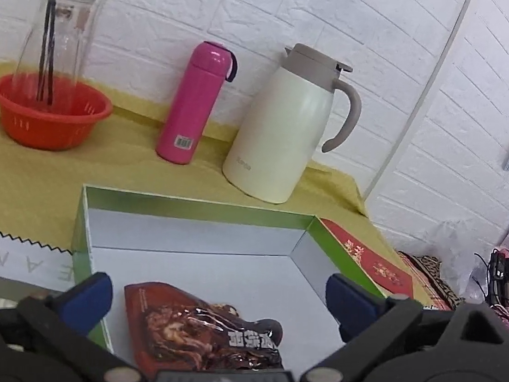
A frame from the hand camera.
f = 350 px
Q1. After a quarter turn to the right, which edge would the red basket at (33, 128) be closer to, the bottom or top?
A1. Top.

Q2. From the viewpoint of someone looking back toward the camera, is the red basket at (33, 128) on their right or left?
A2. Right.

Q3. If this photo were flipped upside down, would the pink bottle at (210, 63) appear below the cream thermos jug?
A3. Yes.

